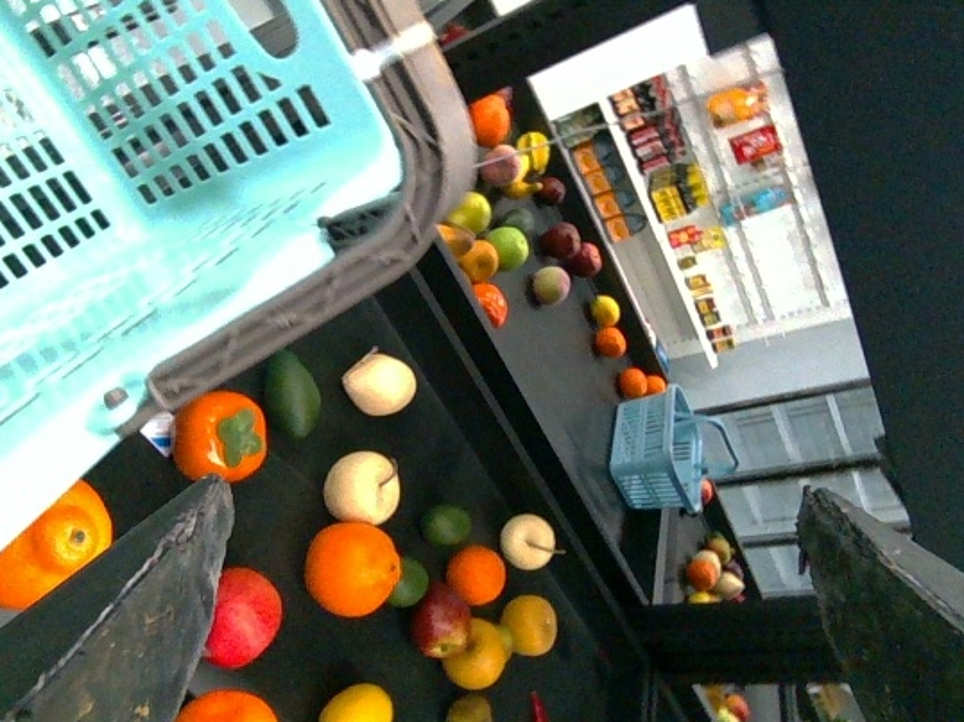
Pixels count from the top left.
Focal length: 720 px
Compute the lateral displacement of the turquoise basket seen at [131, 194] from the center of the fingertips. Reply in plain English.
21.5 cm left, approximately.
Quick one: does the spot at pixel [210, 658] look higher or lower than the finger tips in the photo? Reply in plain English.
The spot at pixel [210, 658] is lower in the photo.
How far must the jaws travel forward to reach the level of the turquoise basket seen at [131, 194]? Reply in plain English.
38.1 cm or so.
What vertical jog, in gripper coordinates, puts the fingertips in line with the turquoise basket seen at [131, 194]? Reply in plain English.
Move 7.6 cm down.
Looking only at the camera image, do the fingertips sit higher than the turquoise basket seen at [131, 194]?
No.
